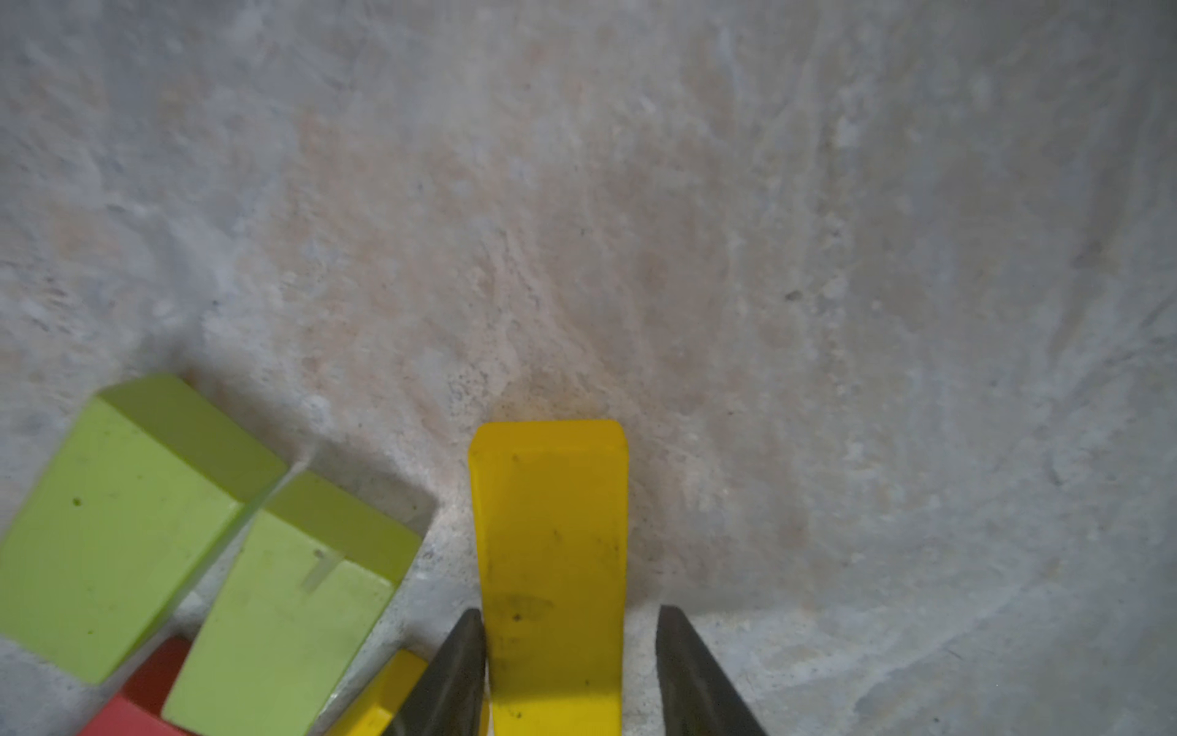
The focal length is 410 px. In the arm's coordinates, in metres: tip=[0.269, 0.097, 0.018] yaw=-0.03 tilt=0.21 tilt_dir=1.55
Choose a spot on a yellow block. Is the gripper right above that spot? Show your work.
Yellow block: at (550, 541)
Where the gripper would land: (576, 619)
Error right in the picture ≈ -0.006 m
Error up in the picture ≈ 0.027 m
Picture right, in the arm's axes = (cos(yaw), sin(yaw)) = (cos(-0.03), sin(-0.03)) = (1.000, -0.030)
Picture up, in the arm's axes = (-sin(yaw), cos(yaw)) = (0.030, 1.000)
Move = error right × picture right + error up × picture up = -0.006 × (1.000, -0.030) + 0.027 × (0.030, 1.000) = (-0.005, 0.027) m
New position = tip + move = (0.269, 0.097) + (-0.005, 0.027) = (0.264, 0.124) m
Distance to move = √((-0.005)² + 0.027²) = 0.027 m
Lined up (within 0.02 m)? 0.027 ≥ 0.02, so no
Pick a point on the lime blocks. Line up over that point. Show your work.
Lime blocks: at (127, 528)
Where the gripper would land: (576, 619)
Error right in the picture ≈ -0.086 m
Error up in the picture ≈ 0.028 m
Picture right, in the arm's axes = (cos(yaw), sin(yaw)) = (cos(-0.03), sin(-0.03)) = (1.000, -0.030)
Picture up, in the arm's axes = (-sin(yaw), cos(yaw)) = (0.030, 1.000)
Move = error right × picture right + error up × picture up = -0.086 × (1.000, -0.030) + 0.028 × (0.030, 1.000) = (-0.085, 0.031) m
New position = tip + move = (0.269, 0.097) + (-0.085, 0.031) = (0.184, 0.128) m
Distance to move = √((-0.085)² + 0.031²) = 0.090 m
Lined up to begin with (within 0.02 m)? 0.090 ≥ 0.02, so no
